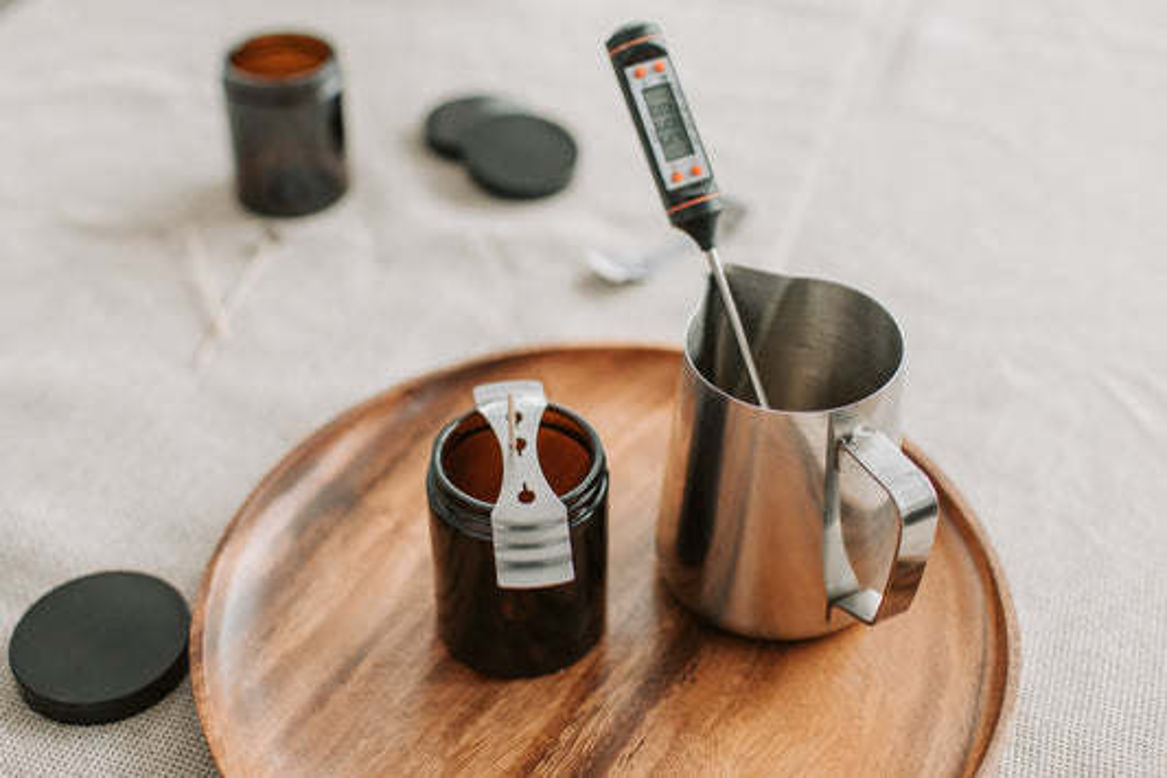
To pick up the black metal lid at (101, 647), how wide is it across (meters)? Just the number. 0.075
the thermometer probe at (677, 154) broader than 0.05 meters
Answer yes or no. no
Width across the amber glass jar at (471, 548), please. (Unit: meters) Just the number. 0.067
